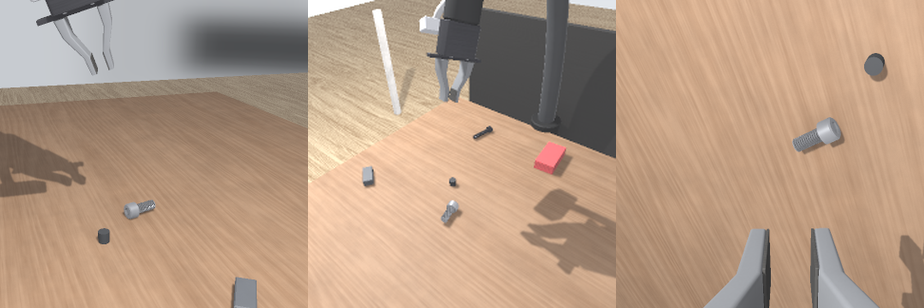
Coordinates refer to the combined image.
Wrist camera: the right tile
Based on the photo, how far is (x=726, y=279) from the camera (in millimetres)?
554

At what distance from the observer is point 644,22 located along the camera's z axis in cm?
39.4

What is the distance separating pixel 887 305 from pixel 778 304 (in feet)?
0.55

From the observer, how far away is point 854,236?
424 millimetres

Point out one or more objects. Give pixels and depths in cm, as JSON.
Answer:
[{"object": "bolt", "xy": [819, 135], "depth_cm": 35.1}, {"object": "cap", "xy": [874, 64], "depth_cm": 30.6}]

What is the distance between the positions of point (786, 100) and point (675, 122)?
154 millimetres

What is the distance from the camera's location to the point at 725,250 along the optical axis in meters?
0.52

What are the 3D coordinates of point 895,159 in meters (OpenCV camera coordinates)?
(0.132, 0.006, 0.358)

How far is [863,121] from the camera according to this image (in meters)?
0.35

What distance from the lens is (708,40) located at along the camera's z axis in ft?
1.23

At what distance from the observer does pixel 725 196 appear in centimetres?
47.2

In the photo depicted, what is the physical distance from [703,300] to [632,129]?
31.7 centimetres

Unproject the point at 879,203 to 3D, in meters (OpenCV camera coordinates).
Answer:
(0.124, 0.057, 0.390)

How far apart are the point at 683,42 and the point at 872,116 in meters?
0.22

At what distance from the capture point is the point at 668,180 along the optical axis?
498 millimetres
